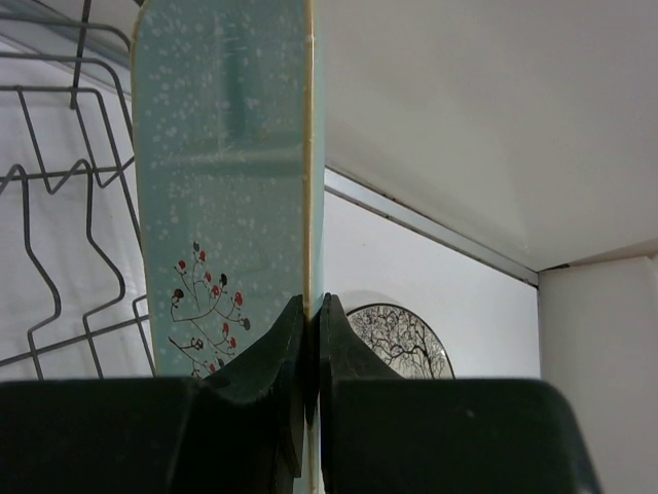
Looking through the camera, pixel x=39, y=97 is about 285 mm away.
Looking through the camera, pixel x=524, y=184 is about 457 mm away.
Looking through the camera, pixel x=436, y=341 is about 453 mm away.
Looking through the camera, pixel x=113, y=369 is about 278 mm away.
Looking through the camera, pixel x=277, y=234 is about 163 mm away.
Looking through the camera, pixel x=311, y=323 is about 113 mm away.
